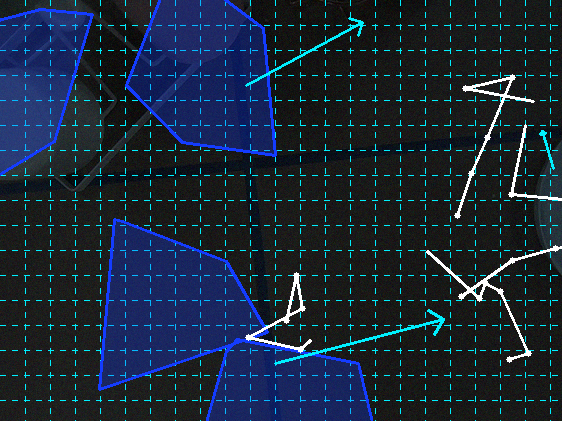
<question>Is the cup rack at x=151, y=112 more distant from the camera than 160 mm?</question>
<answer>Yes.</answer>
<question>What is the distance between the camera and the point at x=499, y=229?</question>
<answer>396 mm, roughly.</answer>
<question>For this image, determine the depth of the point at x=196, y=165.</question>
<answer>Roughly 380 mm from the viewpoint.</answer>
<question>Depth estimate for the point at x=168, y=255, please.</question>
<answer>About 379 mm from the camera.</answer>
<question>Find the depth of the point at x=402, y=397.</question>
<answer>It's 392 mm away.</answer>
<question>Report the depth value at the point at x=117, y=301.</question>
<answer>About 377 mm from the camera.</answer>
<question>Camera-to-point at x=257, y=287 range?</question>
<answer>Close to 384 mm.</answer>
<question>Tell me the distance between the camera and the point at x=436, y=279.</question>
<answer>Approximately 393 mm.</answer>
